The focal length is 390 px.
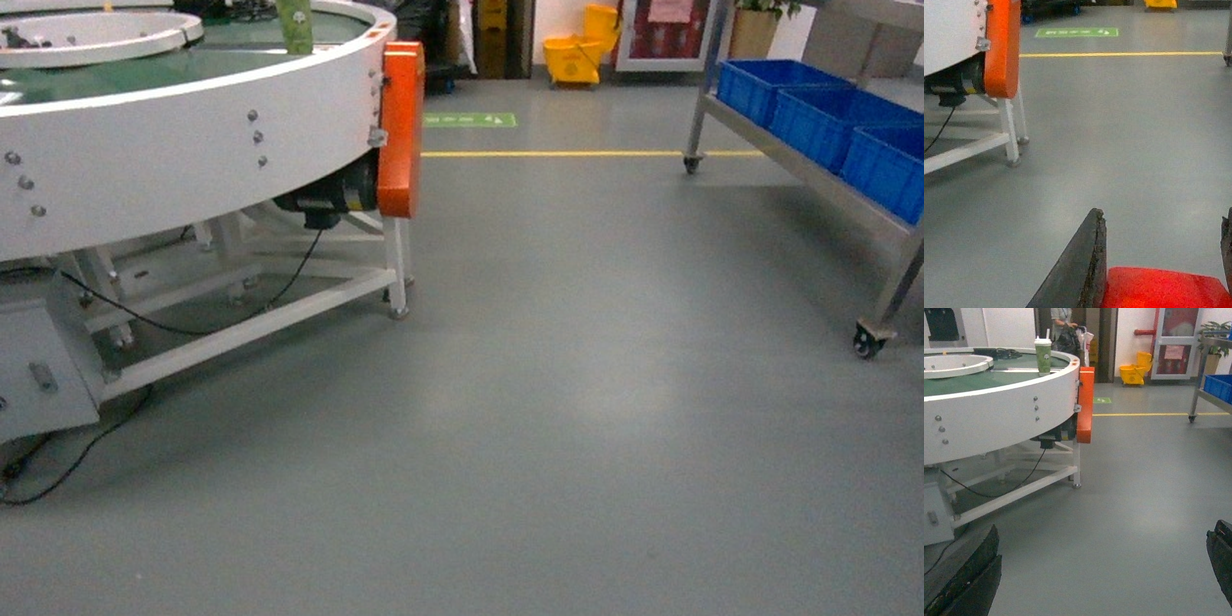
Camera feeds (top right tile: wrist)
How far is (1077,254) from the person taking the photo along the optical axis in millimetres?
82

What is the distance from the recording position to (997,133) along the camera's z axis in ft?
6.091

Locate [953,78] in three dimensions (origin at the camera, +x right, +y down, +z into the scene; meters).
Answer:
(-0.472, -0.292, 1.563)

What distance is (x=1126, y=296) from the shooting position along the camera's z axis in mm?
94

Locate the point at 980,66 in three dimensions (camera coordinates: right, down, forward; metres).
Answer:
(-0.367, -0.334, 1.541)

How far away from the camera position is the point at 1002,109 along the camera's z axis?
179.8 centimetres

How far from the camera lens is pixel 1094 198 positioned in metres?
1.700

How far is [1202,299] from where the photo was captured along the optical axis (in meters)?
0.081

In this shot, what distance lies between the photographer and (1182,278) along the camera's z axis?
0.299 feet

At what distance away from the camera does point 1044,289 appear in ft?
0.246

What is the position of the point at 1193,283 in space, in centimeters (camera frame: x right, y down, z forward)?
(2.6, 2.9, 8.8)

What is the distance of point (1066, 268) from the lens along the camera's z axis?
0.078m
